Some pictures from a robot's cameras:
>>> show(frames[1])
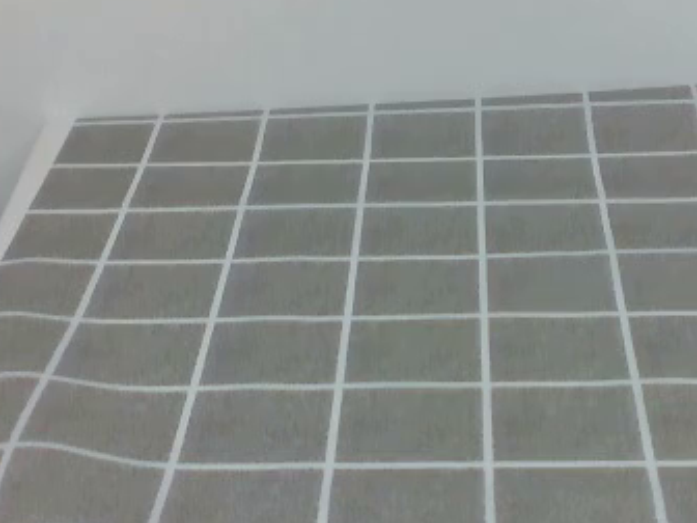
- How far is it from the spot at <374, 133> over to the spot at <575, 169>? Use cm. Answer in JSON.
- {"answer_cm": 9.9}
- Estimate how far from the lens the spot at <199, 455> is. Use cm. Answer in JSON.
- {"answer_cm": 40.0}
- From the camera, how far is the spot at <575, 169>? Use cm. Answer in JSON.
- {"answer_cm": 53.5}
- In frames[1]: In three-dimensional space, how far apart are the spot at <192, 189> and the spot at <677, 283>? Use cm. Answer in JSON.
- {"answer_cm": 21.2}
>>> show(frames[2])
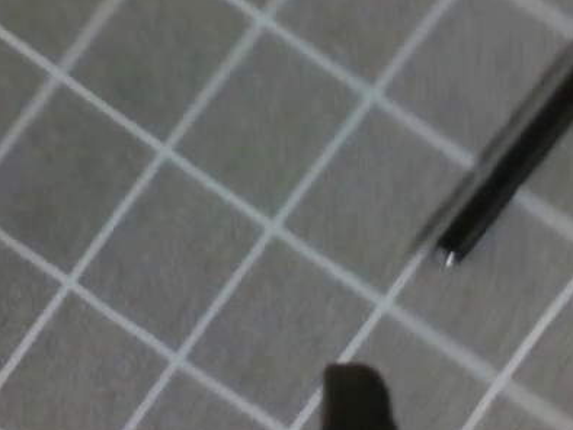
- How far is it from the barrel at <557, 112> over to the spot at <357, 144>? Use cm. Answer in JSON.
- {"answer_cm": 6.3}
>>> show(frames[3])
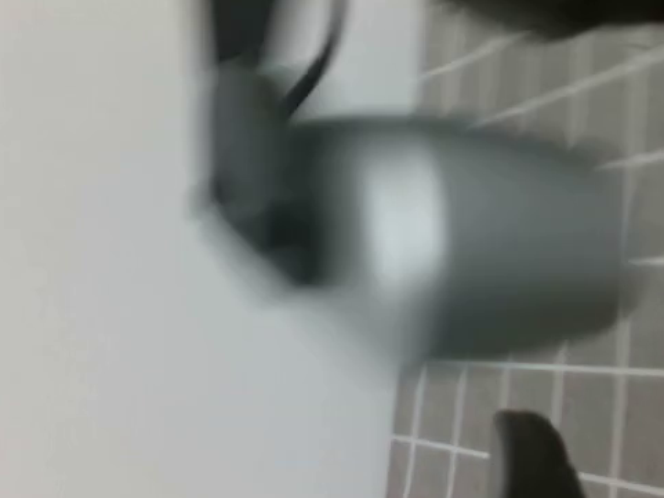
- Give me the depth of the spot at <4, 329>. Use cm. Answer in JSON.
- {"answer_cm": 43.4}
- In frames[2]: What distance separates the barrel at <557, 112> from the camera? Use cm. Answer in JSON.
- {"answer_cm": 28.5}
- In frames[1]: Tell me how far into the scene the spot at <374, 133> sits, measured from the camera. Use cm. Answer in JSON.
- {"answer_cm": 58.3}
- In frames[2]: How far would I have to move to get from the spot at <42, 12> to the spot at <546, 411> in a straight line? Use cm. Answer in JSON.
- {"answer_cm": 20.8}
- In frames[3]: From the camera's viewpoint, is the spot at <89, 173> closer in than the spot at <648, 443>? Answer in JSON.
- {"answer": false}
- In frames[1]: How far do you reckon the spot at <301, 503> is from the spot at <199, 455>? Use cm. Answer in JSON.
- {"answer_cm": 4.1}
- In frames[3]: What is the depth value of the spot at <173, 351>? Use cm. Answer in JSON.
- {"answer_cm": 47.2}
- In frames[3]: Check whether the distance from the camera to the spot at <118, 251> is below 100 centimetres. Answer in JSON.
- {"answer": true}
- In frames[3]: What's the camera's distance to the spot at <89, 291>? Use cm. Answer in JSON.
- {"answer_cm": 45.5}
